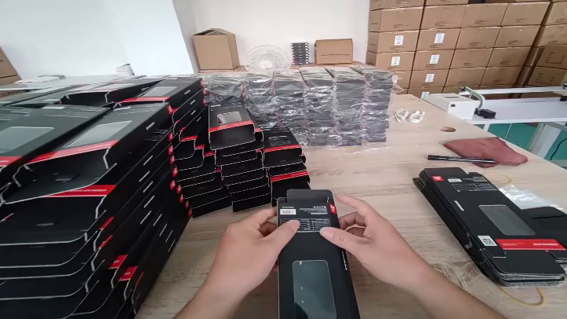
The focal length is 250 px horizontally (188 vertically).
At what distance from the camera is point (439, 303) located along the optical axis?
27.7 cm

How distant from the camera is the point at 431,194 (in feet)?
1.605

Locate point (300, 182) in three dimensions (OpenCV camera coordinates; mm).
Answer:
(34, 57, 511)

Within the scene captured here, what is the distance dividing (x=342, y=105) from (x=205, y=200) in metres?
0.433

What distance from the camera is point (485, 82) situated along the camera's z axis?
88.91 inches

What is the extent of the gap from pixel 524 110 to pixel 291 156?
120.1cm

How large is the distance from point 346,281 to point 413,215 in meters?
0.227

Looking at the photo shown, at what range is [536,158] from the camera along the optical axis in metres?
0.604

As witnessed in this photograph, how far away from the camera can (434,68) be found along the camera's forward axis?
6.865 ft

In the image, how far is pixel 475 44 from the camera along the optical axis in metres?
1.923

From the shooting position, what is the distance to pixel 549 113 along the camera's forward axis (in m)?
0.993

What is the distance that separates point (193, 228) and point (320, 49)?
2252 mm

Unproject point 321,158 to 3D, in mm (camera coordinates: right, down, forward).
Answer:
(102, -5, 669)

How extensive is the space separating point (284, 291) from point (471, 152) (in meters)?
0.615

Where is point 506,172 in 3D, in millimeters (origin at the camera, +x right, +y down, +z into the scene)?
(513, 39, 561)

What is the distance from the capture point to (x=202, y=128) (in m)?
0.518

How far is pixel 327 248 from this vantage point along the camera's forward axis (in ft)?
1.127

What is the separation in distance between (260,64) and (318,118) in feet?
3.690
